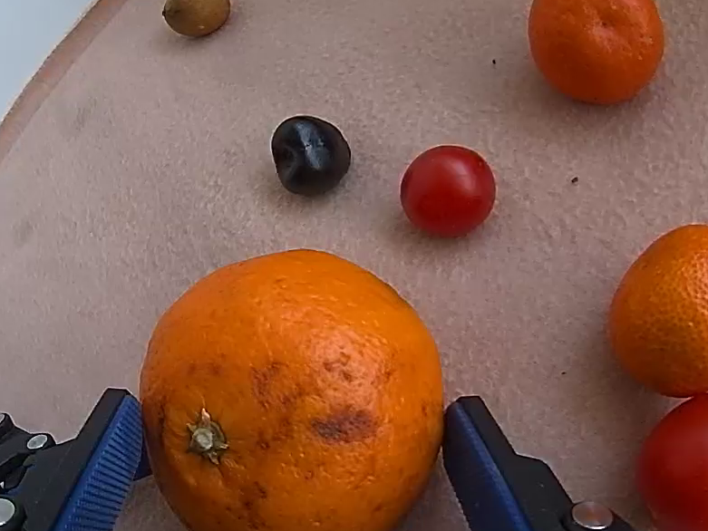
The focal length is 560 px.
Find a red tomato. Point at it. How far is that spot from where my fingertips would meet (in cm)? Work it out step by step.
Where the fingertips would meet: pixel (290, 414), depth ≈ 12.9 cm
Red tomato: pixel (450, 188), depth ≈ 13.8 cm
Ahead = object depth - fingertip depth = 13.8 - 12.9 = 0.9 cm
Right of the fingertips ≈ 4.1 cm
Down from the fingertips ≈ -5.5 cm
Distance = √(ahead² + right² + down²) = √(0.9² + 4.1² + (-5.5)²) = 6.9 cm
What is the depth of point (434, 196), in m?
0.140
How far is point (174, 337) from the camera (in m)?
0.116
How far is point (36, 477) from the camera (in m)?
0.084
